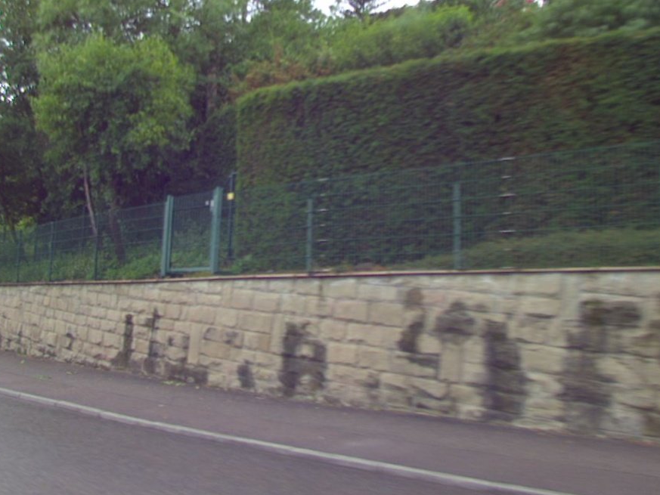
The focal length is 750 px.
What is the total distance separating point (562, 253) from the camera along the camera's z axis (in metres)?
8.86

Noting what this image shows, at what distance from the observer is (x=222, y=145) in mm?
15210

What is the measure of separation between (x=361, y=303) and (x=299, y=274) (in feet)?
3.49

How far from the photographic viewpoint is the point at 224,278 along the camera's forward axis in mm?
11385

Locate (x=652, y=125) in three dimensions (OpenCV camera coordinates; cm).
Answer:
(348, -130, 877)

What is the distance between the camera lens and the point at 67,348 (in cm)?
1461

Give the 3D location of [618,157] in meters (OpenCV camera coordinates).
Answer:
(3.17, -0.97, 8.89)

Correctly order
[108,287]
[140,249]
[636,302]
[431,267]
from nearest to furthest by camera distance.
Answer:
[636,302]
[431,267]
[108,287]
[140,249]

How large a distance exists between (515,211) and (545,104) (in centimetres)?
125

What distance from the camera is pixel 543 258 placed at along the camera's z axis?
8.96 m

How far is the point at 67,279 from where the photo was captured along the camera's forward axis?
15880mm

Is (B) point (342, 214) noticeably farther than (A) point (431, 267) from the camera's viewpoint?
Yes

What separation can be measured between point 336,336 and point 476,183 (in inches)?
102

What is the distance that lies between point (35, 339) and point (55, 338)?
115 centimetres

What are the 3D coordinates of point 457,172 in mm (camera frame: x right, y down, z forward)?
(1586, -920, 9850)

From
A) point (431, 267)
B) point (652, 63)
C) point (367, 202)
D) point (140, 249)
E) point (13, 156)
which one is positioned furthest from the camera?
point (13, 156)

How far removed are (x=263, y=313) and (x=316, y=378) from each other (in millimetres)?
1293

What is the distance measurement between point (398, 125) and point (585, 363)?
3.80 meters

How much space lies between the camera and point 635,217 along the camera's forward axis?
346 inches

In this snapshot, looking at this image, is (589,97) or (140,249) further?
(140,249)

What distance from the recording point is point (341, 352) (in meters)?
9.90

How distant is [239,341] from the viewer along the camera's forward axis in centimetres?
1097

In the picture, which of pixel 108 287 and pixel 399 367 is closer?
pixel 399 367
